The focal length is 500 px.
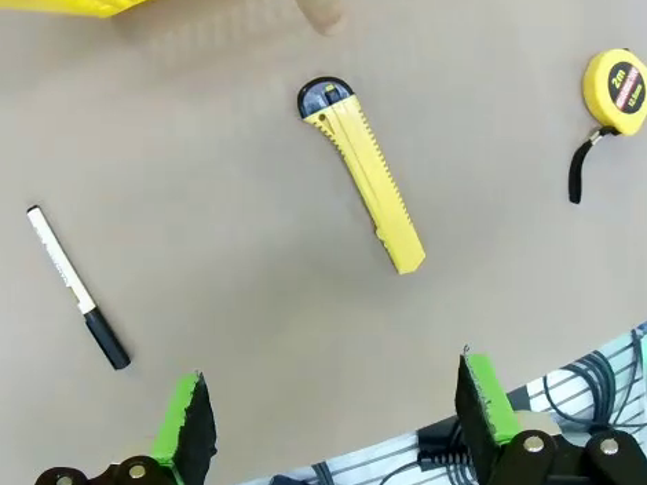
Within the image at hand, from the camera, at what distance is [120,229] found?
1.092 feet

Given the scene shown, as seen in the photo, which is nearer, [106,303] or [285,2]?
[285,2]

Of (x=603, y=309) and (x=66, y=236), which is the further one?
(x=603, y=309)

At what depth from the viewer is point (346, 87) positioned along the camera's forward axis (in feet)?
1.013

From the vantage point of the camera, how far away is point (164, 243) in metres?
0.337

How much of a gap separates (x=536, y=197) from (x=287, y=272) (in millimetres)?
190

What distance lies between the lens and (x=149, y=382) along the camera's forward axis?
0.359 metres

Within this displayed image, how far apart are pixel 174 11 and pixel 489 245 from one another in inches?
10.90

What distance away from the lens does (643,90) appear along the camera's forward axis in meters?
0.311

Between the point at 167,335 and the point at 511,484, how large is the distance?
30.6cm

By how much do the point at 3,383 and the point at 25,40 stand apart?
0.928 feet

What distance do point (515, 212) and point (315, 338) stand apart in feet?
0.563

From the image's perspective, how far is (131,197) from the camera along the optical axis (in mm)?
329

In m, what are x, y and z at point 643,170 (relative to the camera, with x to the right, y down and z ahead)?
(0.262, -0.057, 0.346)

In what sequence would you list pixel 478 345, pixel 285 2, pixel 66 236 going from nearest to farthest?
pixel 285 2 < pixel 66 236 < pixel 478 345

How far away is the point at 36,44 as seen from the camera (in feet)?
0.987

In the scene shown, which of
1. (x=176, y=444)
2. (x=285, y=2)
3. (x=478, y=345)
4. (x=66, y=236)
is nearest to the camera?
(x=176, y=444)

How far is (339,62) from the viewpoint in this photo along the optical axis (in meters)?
0.318

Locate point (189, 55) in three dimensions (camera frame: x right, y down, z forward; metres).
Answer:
(-0.089, -0.126, 0.311)

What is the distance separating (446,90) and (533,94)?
0.222 feet

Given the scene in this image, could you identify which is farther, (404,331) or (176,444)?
(404,331)

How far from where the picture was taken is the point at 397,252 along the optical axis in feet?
1.108

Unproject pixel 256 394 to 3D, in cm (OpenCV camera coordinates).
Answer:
(-5.0, 11.6, 36.5)
